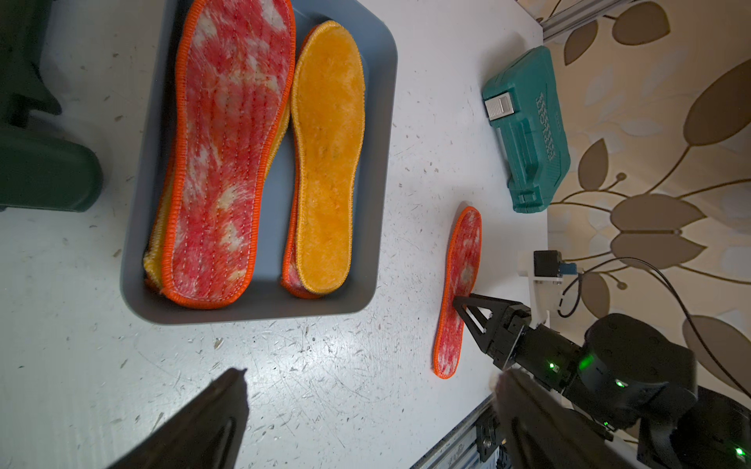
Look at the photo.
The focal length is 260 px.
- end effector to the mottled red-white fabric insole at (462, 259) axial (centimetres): 28.4
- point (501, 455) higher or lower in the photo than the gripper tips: lower
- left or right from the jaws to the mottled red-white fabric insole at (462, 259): right
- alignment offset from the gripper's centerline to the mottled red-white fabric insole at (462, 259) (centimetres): right 13.8 / down 13.0
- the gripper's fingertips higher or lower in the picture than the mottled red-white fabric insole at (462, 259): lower
